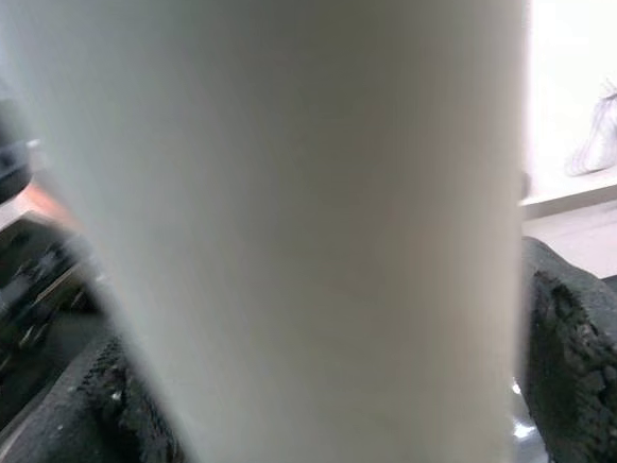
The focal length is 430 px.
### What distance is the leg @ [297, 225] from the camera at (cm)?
around 4.9 centimeters

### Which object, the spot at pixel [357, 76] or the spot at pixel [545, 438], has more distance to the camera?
the spot at pixel [545, 438]

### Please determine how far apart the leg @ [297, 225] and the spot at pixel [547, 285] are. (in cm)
around 4.1 centimeters

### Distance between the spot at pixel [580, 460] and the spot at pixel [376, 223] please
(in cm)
around 5.0 centimeters

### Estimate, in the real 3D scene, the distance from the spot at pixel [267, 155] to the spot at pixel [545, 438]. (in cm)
around 6.7 centimeters

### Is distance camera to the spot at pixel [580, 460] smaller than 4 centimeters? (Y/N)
N

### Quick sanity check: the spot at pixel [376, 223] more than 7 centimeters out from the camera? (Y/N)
N

